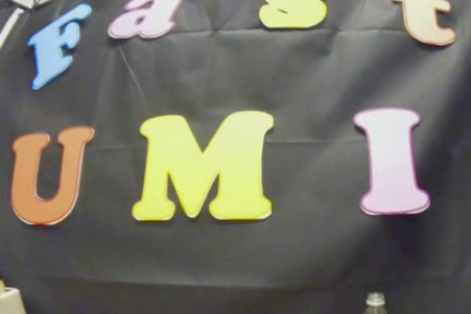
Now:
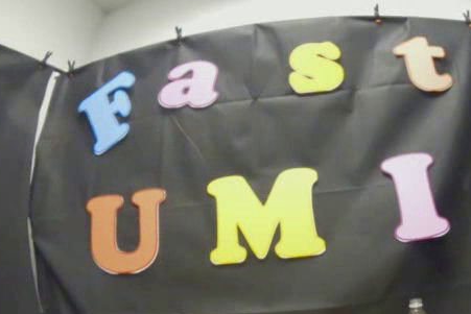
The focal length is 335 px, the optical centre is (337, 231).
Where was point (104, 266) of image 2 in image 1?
[21, 214]
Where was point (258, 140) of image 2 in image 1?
[210, 76]
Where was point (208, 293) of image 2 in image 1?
[126, 255]
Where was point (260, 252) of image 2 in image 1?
[191, 210]
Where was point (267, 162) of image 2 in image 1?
[216, 101]
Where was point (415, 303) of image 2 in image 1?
[375, 299]
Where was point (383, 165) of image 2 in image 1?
[357, 118]
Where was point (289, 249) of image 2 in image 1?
[227, 209]
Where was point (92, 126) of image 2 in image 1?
[36, 60]
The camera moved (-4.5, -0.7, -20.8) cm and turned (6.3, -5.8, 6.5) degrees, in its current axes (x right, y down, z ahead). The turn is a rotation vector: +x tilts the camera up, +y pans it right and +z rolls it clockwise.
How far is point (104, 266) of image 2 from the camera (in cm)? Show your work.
Match in image 1: (21, 214)
Lens distortion: too large to triangulate
Depth ≈ 92.3 cm
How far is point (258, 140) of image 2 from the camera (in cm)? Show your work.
Match in image 1: (210, 76)
Lens distortion: too large to triangulate
Depth ≈ 106.0 cm
